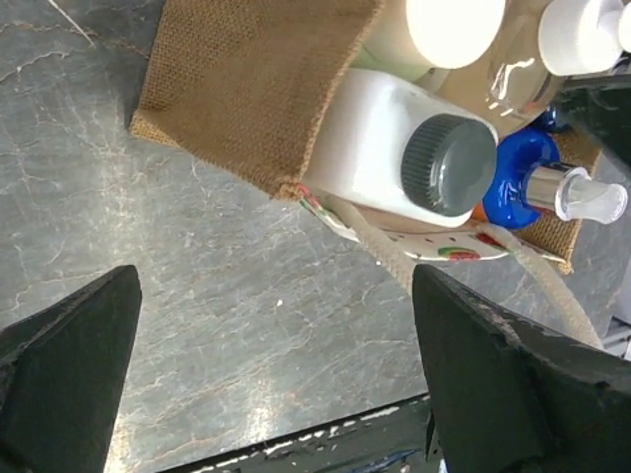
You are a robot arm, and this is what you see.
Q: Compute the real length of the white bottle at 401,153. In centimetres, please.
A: 6.4 cm
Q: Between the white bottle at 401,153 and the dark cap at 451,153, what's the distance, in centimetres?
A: 1.7 cm
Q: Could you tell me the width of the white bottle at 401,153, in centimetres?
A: 4.4 cm
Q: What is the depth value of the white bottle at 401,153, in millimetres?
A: 179 mm
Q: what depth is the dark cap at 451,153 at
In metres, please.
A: 0.172 m
